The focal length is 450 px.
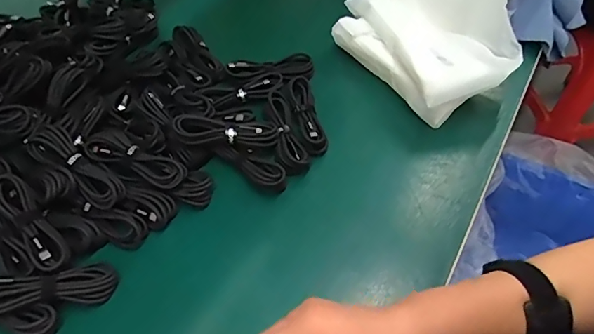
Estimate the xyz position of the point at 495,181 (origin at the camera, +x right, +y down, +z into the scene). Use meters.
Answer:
(0.504, 0.037, 1.132)

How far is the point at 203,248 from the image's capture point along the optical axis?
0.443 meters

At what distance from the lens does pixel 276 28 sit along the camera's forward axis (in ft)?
2.577

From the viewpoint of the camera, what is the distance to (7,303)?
1.237 ft

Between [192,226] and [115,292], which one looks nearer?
[115,292]

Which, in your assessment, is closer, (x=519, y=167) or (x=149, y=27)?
(x=149, y=27)

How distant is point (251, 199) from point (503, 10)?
33.9 cm

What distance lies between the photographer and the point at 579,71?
4.126 feet

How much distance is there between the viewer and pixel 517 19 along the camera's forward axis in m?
0.621

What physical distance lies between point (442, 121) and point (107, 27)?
1.427 feet

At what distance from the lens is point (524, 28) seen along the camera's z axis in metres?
0.623

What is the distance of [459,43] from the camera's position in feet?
1.670

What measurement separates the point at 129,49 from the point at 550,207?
108.7cm

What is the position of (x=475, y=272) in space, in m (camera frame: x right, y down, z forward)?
(0.439, 0.260, 1.096)

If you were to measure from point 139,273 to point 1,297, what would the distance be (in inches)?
4.34

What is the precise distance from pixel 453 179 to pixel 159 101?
0.340 metres

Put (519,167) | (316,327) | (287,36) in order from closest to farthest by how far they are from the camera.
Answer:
(316,327) → (287,36) → (519,167)

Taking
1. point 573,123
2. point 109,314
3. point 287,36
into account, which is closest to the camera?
point 109,314

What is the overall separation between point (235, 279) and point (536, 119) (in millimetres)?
1324

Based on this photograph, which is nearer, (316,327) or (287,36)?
(316,327)

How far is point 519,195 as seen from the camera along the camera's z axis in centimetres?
117.6

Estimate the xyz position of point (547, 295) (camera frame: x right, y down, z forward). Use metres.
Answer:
(0.183, 0.094, 0.326)

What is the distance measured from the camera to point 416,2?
1.819 ft
